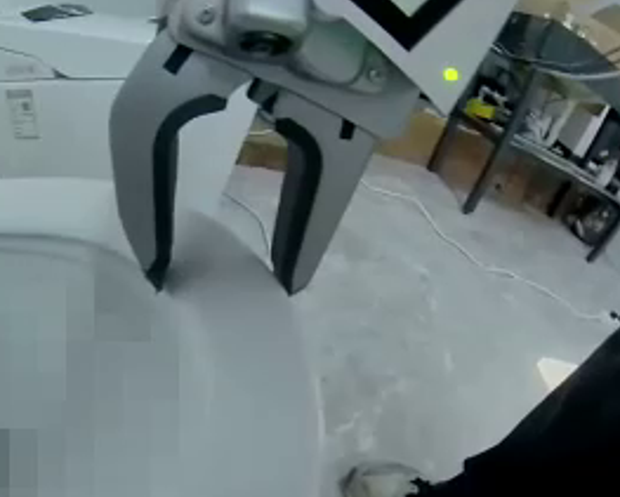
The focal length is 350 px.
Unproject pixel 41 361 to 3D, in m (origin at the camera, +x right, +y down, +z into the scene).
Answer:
(-0.099, 0.037, 0.103)

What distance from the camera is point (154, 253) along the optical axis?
15.4cm

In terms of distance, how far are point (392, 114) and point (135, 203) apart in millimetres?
118

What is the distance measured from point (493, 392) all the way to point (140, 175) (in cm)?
94.8

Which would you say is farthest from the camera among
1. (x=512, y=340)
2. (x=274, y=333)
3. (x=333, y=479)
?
(x=512, y=340)

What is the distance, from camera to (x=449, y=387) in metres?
0.79

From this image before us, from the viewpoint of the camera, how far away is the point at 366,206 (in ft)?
4.64

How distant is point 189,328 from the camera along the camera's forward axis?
0.17 m

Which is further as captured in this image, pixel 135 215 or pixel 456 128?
pixel 456 128

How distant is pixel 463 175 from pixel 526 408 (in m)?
1.54

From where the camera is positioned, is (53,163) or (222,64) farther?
(53,163)

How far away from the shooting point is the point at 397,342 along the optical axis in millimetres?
848

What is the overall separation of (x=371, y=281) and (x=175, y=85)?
3.013 feet

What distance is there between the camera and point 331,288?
36.72 inches

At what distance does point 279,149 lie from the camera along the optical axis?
146.7cm

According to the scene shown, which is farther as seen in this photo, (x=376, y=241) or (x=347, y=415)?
(x=376, y=241)

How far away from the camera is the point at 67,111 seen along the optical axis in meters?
0.60

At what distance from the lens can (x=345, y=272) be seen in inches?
39.78

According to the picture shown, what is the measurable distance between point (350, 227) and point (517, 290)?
68.1cm

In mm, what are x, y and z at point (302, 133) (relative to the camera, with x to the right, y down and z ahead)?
(-2, -50, 160)

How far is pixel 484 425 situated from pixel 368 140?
80.4 cm

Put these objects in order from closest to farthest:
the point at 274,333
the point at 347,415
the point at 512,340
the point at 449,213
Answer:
the point at 274,333, the point at 347,415, the point at 512,340, the point at 449,213

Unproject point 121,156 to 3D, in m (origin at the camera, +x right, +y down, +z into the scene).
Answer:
(-0.075, -0.042, 0.139)
